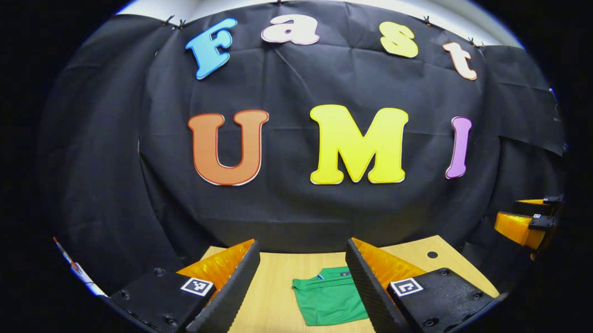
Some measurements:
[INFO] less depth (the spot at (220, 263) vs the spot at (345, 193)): The spot at (220, 263).
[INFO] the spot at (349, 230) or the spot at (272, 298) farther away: The spot at (349, 230).
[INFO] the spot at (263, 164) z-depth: 55.2 cm.
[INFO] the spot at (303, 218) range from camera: 60.3 cm.
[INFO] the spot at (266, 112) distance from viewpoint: 51.7 cm.
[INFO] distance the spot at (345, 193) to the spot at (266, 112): 39.1 cm.
